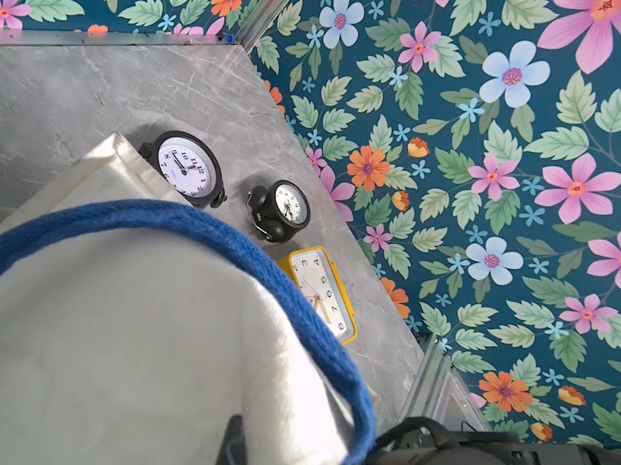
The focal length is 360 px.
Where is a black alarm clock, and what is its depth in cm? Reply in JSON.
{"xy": [277, 206], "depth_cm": 53.2}
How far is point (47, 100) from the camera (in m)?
0.429
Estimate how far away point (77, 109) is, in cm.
44.8
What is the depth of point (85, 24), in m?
0.507
